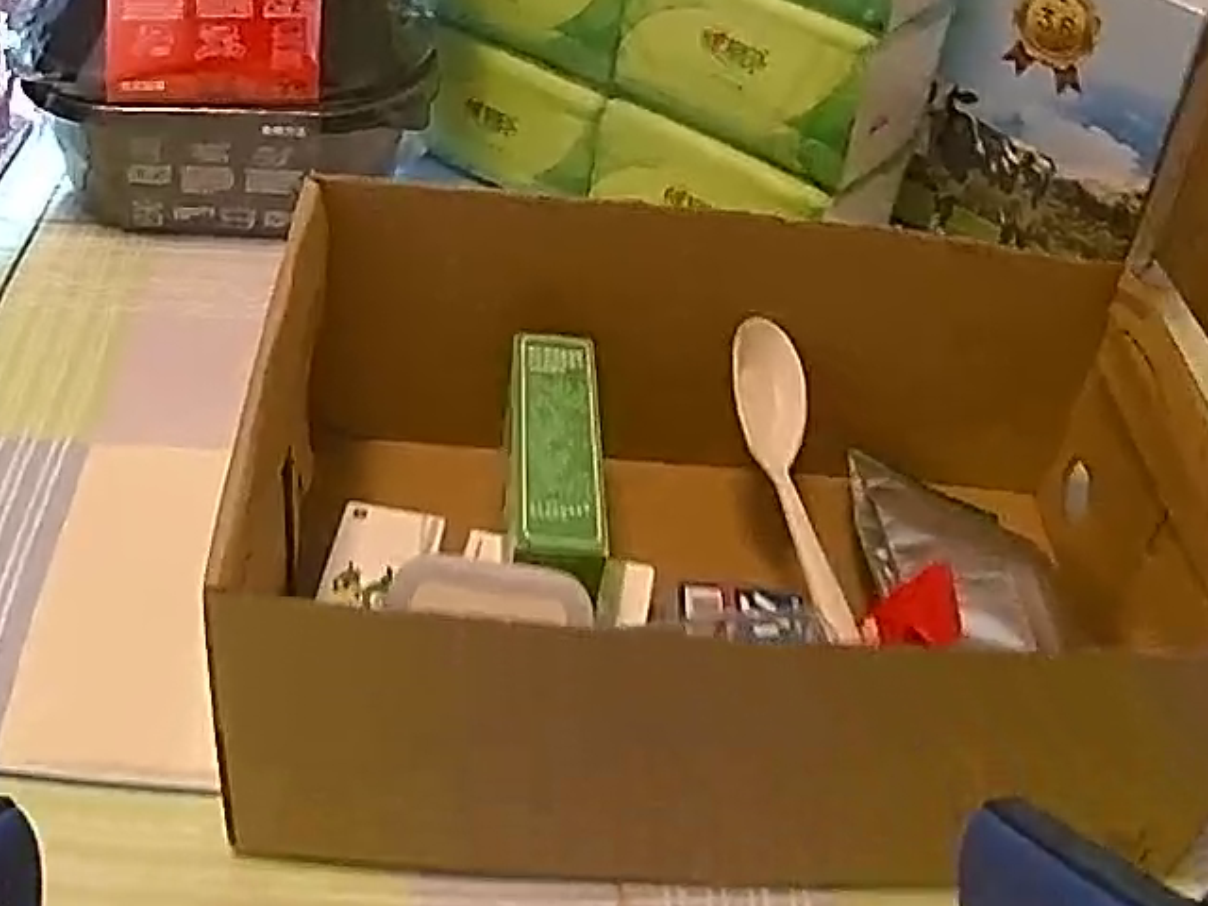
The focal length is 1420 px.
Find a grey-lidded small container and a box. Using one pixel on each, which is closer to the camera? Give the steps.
Grey-lidded small container: pixel (148, 167), depth ≈ 67.0 cm
Box: pixel (367, 737), depth ≈ 40.0 cm
Compare the depths: 40.0 < 67.0
Closer: box
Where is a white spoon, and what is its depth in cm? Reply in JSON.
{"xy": [767, 370], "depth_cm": 54.8}
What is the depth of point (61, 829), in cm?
44.9
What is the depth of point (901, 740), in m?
0.398
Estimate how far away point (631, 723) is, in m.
0.393
